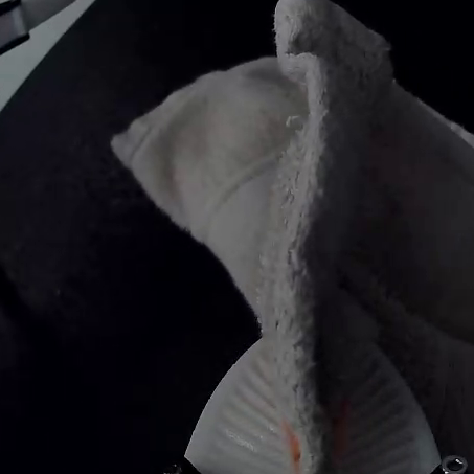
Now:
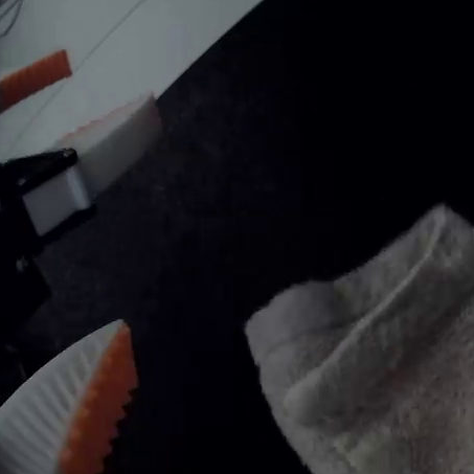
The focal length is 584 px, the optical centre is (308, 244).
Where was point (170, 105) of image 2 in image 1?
[76, 28]
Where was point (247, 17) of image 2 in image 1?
out of view
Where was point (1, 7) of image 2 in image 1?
out of view
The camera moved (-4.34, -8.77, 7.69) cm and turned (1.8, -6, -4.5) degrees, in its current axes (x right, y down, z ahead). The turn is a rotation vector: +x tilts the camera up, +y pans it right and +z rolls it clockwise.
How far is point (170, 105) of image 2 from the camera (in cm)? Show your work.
In image 1: (76, 28)
Lens distortion: too large to triangulate
Depth ≈ 36.0 cm
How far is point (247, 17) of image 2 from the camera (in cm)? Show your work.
In image 1: out of view, so can't triangulate
Depth ≈ 36.2 cm
